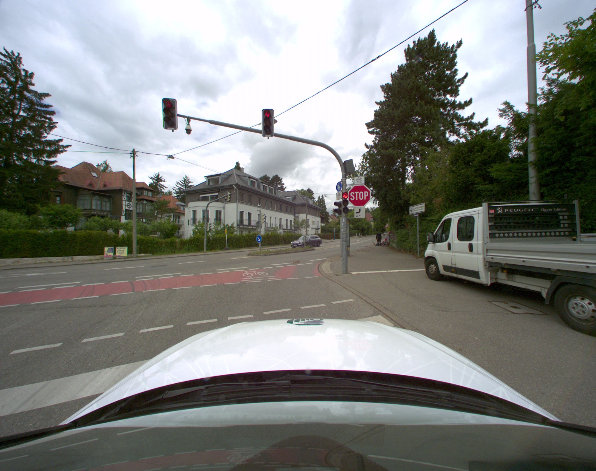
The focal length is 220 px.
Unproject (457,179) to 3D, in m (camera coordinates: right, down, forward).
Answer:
(6.48, -2.25, 9.34)

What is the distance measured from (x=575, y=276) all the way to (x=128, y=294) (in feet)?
30.2

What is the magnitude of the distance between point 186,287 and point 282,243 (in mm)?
29011

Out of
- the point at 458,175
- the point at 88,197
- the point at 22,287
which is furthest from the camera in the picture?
the point at 88,197

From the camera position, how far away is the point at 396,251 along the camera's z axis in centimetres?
1699

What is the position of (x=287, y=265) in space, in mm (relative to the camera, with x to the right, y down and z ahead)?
(-761, 1597, 11437)

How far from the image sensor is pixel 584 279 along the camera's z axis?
3240 mm

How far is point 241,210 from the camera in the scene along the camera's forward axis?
121 ft

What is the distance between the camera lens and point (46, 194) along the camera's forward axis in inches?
1154

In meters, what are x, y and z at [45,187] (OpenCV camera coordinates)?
(-32.70, -5.88, 28.37)

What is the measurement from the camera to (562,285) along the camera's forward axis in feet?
11.6

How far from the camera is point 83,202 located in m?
39.3

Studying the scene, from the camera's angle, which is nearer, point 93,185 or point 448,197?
point 448,197

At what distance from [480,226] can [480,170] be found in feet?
15.8

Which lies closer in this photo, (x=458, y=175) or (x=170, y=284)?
(x=170, y=284)

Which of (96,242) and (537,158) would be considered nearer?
(537,158)

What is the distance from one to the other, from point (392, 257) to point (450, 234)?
7350 mm

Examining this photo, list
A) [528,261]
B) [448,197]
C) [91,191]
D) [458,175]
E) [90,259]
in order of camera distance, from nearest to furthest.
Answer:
[528,261] → [458,175] → [448,197] → [90,259] → [91,191]

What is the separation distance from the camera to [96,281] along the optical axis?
7988 mm

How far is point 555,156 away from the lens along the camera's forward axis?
20.4 feet

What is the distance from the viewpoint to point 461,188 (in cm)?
956

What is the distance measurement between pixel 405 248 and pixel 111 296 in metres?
16.7

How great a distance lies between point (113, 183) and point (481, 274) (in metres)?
56.6
